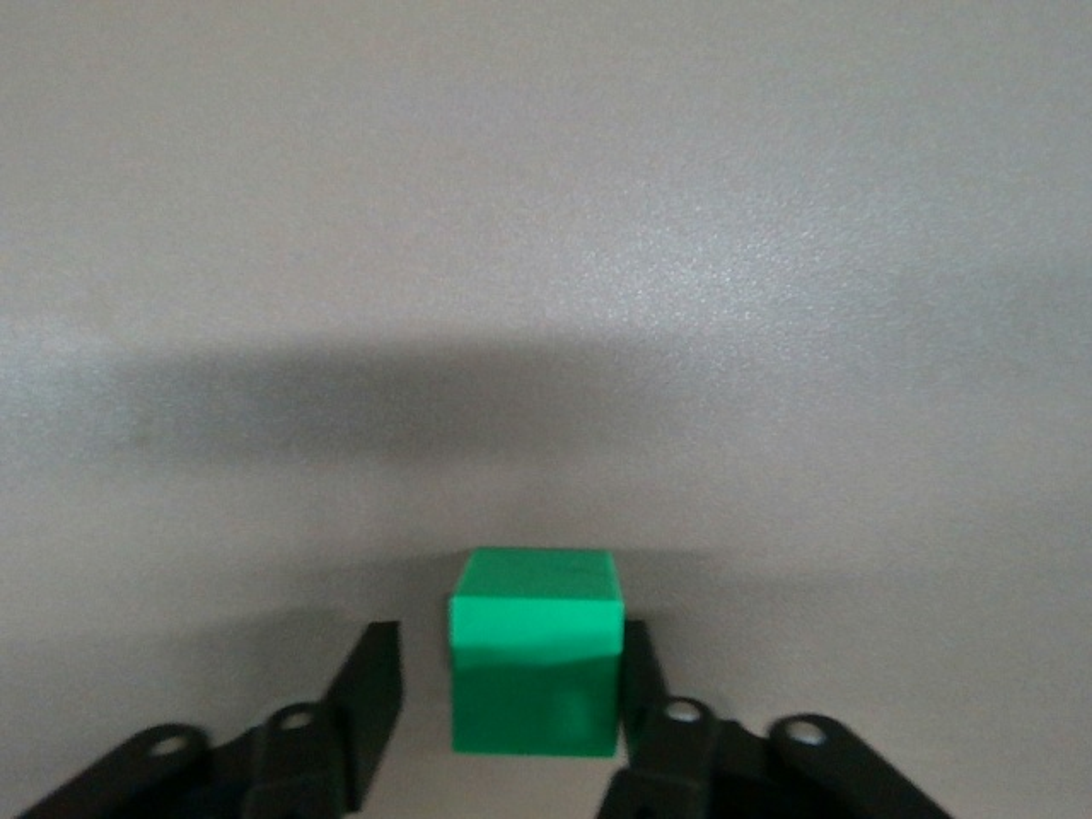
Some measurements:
So how far away from us is the green cube seen at (536, 613) in this picture?
[A] 7.1 centimetres
[B] 13.5 centimetres
B
how wide would u say the green cube seen at (536, 613) is
[A] 3.5 centimetres
[B] 10.4 centimetres
[C] 6.0 centimetres
[D] 2.0 centimetres
A
